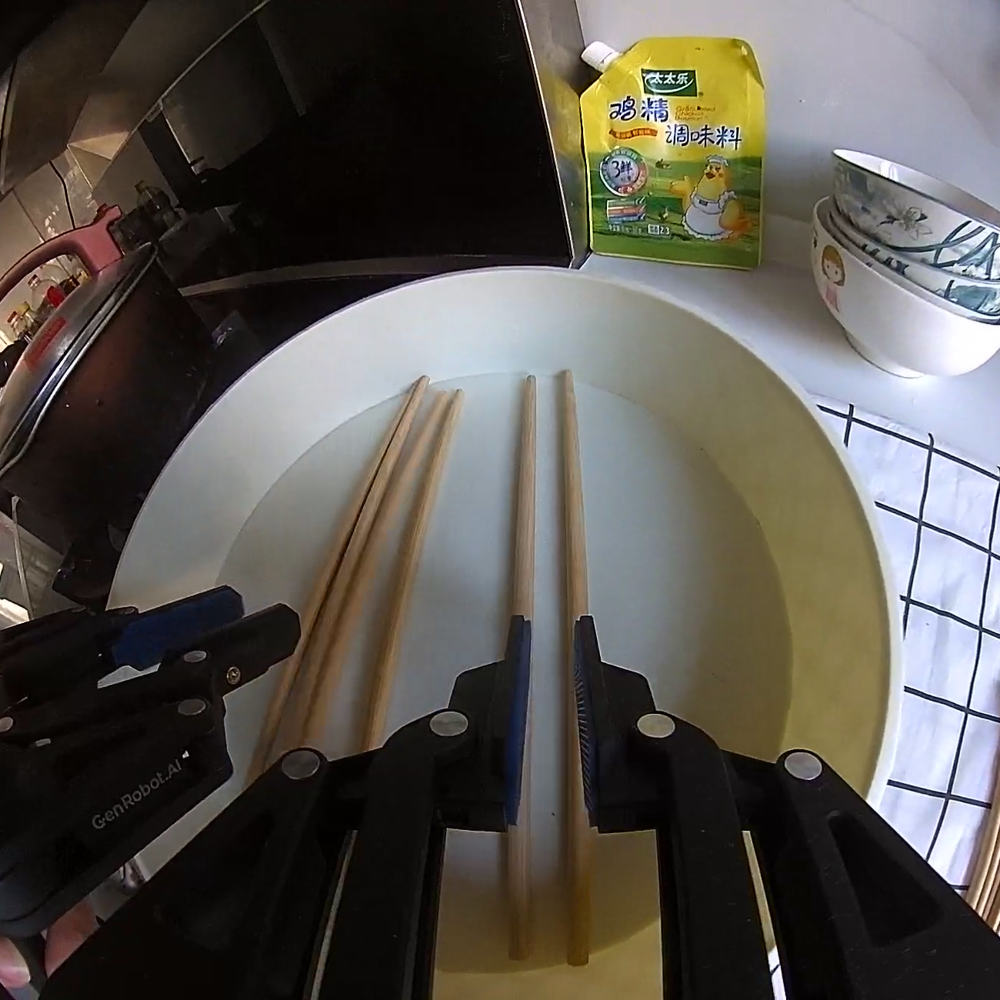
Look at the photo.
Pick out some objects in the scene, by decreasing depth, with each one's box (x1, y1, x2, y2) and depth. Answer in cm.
- white ceramic bowl: [111, 268, 902, 1000], 21.3 cm
- wooden chopstick: [300, 393, 448, 748], 17.1 cm
- wooden chopstick: [362, 390, 464, 751], 16.4 cm
- wooden chopstick: [563, 371, 594, 965], 12.6 cm

